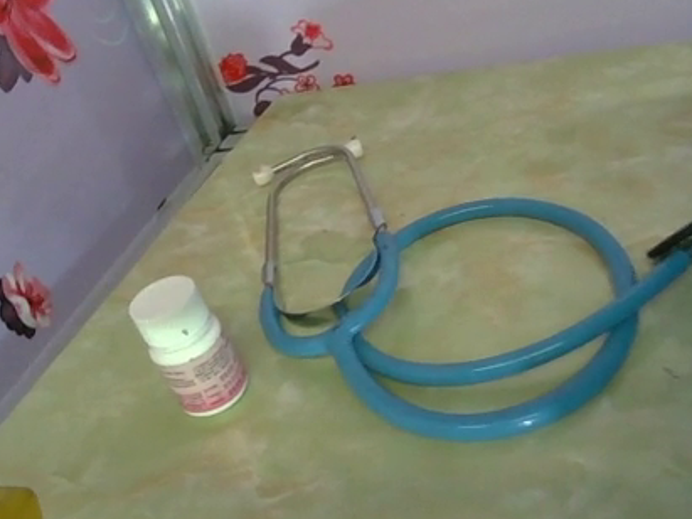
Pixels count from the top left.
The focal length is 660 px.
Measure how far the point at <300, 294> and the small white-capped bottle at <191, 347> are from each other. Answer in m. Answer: 0.078 metres
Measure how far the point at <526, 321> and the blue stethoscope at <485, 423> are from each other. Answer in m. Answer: 0.057 metres
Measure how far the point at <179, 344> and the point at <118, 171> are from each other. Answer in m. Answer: 0.278 metres
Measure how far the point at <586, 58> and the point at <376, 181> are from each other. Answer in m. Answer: 0.180 metres
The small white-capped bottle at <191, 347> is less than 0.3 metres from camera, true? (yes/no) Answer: yes
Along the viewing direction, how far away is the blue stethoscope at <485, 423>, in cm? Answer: 21.3 centimetres
